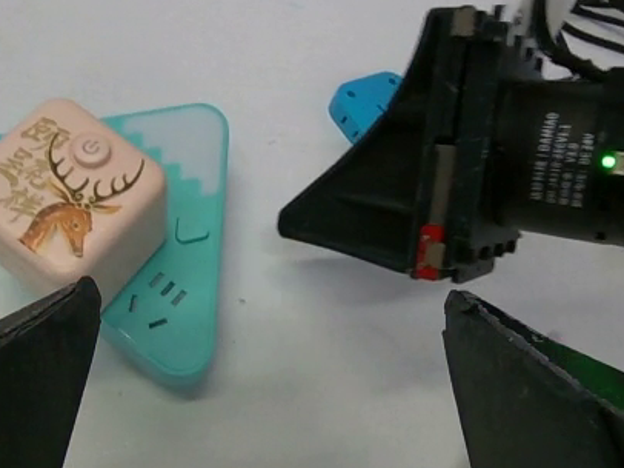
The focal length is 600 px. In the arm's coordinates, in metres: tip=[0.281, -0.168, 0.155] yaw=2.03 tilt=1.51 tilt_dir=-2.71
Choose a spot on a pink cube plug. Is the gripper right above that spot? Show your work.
Pink cube plug: at (63, 188)
Going straight down, the gripper lands at: (164, 450)
Error right in the image ≈ -0.060 m
Error up in the image ≈ 0.057 m
Image right, in the arm's axes = (cos(yaw), sin(yaw)) = (cos(2.03), sin(2.03)) = (-0.443, 0.896)
Image up, in the arm's axes = (-sin(yaw), cos(yaw)) = (-0.896, -0.443)
Move = error right × image right + error up × image up = -0.060 × (-0.443, 0.896) + 0.057 × (-0.896, -0.443) = (-0.024, -0.079) m
Goal = tip + move = (0.281, -0.168) + (-0.024, -0.079) = (0.257, -0.247) m
Distance to move = √((-0.024)² + (-0.079)²) = 0.083 m
Lined up (within 0.02 m)? 0.083 ≥ 0.02, so no
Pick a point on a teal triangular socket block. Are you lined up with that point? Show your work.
Teal triangular socket block: at (169, 282)
Going straight down, the gripper lands at: (164, 450)
Error right in the image ≈ -0.014 m
Error up in the image ≈ 0.060 m
Image right, in the arm's axes = (cos(yaw), sin(yaw)) = (cos(2.03), sin(2.03)) = (-0.443, 0.896)
Image up, in the arm's axes = (-sin(yaw), cos(yaw)) = (-0.896, -0.443)
Move = error right × image right + error up × image up = -0.014 × (-0.443, 0.896) + 0.060 × (-0.896, -0.443) = (-0.048, -0.039) m
Goal = tip + move = (0.281, -0.168) + (-0.048, -0.039) = (0.233, -0.207) m
Distance to move = √((-0.048)² + (-0.039)²) = 0.062 m
Lined up (within 0.02 m)? 0.062 ≥ 0.02, so no
